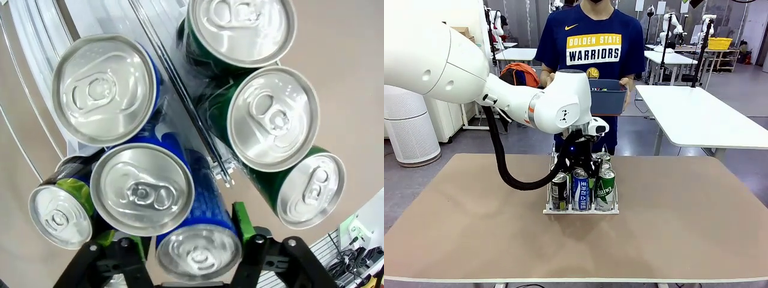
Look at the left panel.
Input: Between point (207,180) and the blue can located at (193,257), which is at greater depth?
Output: Point (207,180)
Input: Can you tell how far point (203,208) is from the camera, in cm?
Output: 11.8 centimetres
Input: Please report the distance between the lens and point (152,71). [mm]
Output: 88 millimetres
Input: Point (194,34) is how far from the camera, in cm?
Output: 8.9 centimetres
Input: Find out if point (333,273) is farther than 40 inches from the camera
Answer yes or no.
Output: No
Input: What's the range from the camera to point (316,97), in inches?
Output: 3.9 inches
